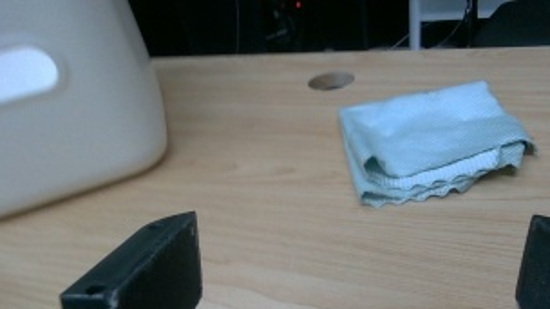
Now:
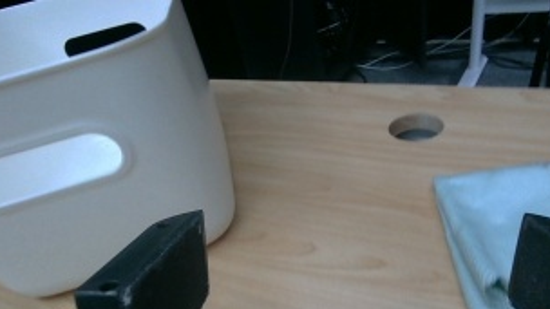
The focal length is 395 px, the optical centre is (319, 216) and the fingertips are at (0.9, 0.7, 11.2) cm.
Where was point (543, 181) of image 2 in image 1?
[424, 103]
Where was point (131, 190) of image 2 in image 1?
[64, 107]
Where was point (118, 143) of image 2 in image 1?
[52, 60]
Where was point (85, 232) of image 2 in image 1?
[23, 149]
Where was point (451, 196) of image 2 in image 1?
[350, 118]
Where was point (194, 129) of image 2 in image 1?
[124, 56]
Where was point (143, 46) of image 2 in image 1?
out of view
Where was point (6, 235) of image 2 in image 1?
out of view
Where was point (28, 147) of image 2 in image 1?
out of view
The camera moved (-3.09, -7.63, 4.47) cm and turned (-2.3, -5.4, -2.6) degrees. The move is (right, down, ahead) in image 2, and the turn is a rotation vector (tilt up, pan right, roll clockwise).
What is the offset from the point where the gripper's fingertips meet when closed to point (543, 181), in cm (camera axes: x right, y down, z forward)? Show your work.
Match in image 1: (424, 103)
Lens distortion: small
Without the rotation = (424, 103) rotated by (2.3, 5.4, 2.6) degrees = (472, 88)
Parallax in y = 88 − 181 = -93 px
Pixels from centre = 88 − 216 = -128 px
Depth = (focal length × move down − pixels from centre × move ahead) / parallax = (395 × (-7.63) − (-128) × 4.47) / (-93) = (-3013.85 − (-572.16)) / (-93) = -2441.69 / (-93) = 26.3 cm
Right of the camera = (x − centre x) × depth / focal length = (543 − 319) × 26.3 / 395 = 14.9 cm
Down from the camera = (y − centre y) × depth / focal length = (181 − 216) × 26.3 / 395 = -2.3 cm
From the fingertips = (right, down, depth) − fingertips = (14.9, -2.3, 26.3) − (0.9, 0.7, 11.2) = (14.0, -3.0, 15.1) cm
Would closing now pinch that exact spot? no
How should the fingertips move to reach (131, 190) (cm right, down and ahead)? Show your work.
Match in image 1: (64, 107)
Lens distortion: small
Without the rotation = (64, 107) rotated by (2.3, 5.4, 2.6) degrees = (116, 86)
Parallax in y = 86 − 190 = -104 px
Pixels from centre = 86 − 216 = -130 px
Depth = (focal length × move down − pixels from centre × move ahead) / parallax = (395 × (-7.63) − (-130) × 4.47) / (-104) = (-3013.85 − (-581.1)) / (-104) = -2432.75 / (-104) = 23.4 cm
Right of the camera = (x − centre x) × depth / focal length = (131 − 319) × 23.4 / 395 = -11.1 cm
Down from the camera = (y − centre y) × depth / focal length = (190 − 216) × 23.4 / 395 = -1.5 cm
From the fingertips = (right, down, depth) − fingertips = (-11.1, -1.5, 23.4) − (0.9, 0.7, 11.2) = (-12.0, -2.2, 12.2) cm
Would closing now pinch that exact spot? no
